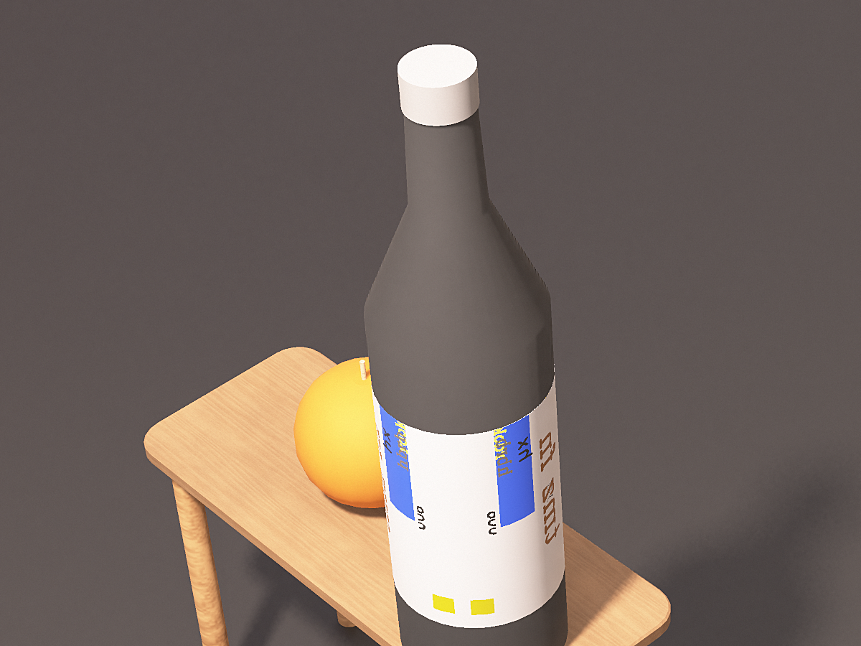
[request] How far away from the viewer does the spot at [244, 359] sit? A rough figure will do.
[reply] 5 ft
[request] Looking at this photo, what's the depth of the spot at [154, 36]? A rough figure will do.
[reply] 6 ft
[request] At what distance from the camera does the bottle at [464, 389] appear? A rough figure will do.
[reply] 3 ft
